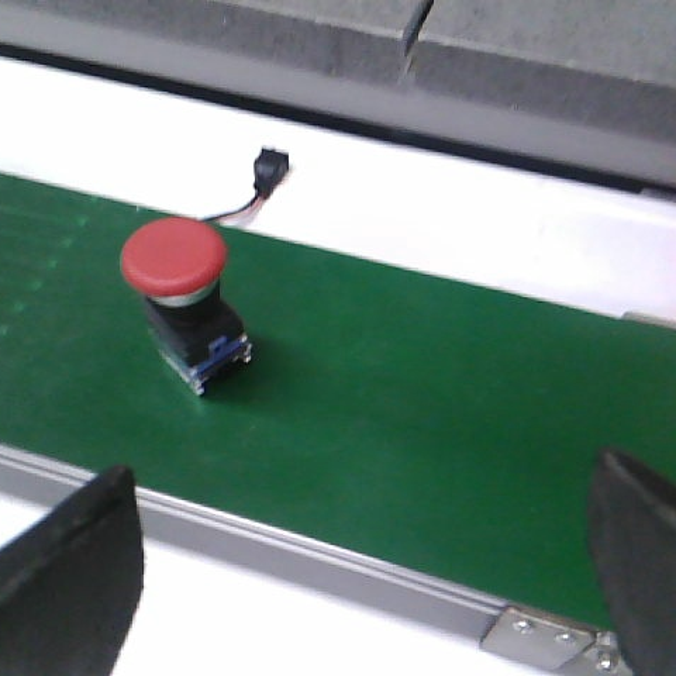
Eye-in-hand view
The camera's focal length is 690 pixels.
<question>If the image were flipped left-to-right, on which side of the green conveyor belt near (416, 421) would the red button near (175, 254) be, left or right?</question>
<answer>Right.</answer>
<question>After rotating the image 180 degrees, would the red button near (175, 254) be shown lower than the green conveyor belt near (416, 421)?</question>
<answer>Yes.</answer>
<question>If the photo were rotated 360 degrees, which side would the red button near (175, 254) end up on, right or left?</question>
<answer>Left.</answer>
